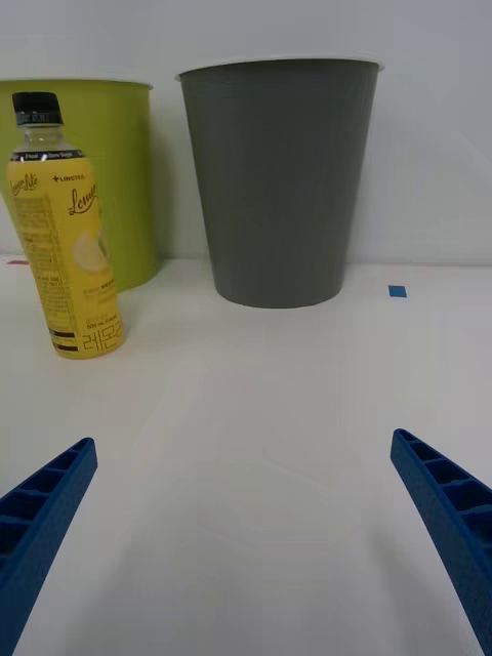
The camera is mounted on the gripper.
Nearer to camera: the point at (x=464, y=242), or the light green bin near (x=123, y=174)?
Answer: the light green bin near (x=123, y=174)
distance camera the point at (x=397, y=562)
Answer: 18.6 cm
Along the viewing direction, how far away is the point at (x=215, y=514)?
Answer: 21.2 cm
